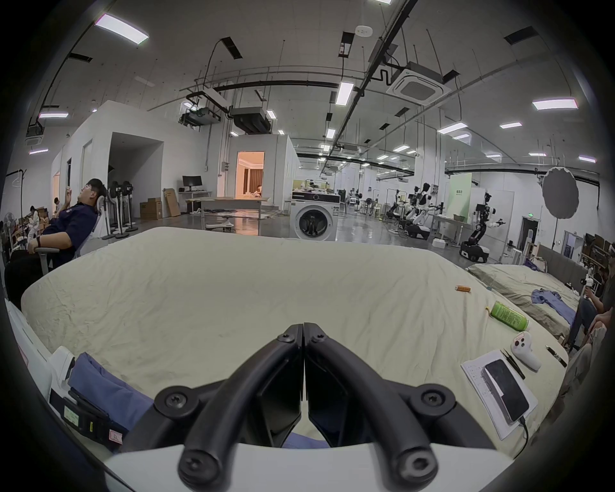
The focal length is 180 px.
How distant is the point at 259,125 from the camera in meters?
5.183

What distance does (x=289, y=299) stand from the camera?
0.463 meters

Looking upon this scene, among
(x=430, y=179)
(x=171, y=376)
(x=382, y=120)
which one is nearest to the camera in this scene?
(x=171, y=376)

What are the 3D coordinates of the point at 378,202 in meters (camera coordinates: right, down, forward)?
(3.084, -1.913, 7.445)

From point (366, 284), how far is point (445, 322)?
275 mm

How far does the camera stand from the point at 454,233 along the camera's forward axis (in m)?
4.490

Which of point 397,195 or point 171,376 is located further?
point 397,195

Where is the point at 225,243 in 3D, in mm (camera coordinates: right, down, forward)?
(-409, -17, 855)

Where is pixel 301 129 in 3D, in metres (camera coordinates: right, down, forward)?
(-0.320, -5.874, 7.961)

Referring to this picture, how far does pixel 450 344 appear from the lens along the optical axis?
0.294 m

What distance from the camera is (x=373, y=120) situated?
735.3 centimetres

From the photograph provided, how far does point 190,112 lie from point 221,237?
244.23 inches

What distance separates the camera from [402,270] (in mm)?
699

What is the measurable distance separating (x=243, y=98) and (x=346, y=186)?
618.3cm

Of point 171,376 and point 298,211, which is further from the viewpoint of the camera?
point 298,211

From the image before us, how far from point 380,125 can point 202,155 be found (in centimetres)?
825.5

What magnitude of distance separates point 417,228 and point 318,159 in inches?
216.39

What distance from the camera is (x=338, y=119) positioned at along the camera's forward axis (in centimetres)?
769.2

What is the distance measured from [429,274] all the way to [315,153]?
8881 millimetres

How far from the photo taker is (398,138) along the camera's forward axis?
6.994 meters

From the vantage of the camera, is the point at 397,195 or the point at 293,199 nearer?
the point at 293,199

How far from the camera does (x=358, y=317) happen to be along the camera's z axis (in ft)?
1.338

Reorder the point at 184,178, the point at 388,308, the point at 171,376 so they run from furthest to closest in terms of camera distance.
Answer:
the point at 184,178 → the point at 388,308 → the point at 171,376
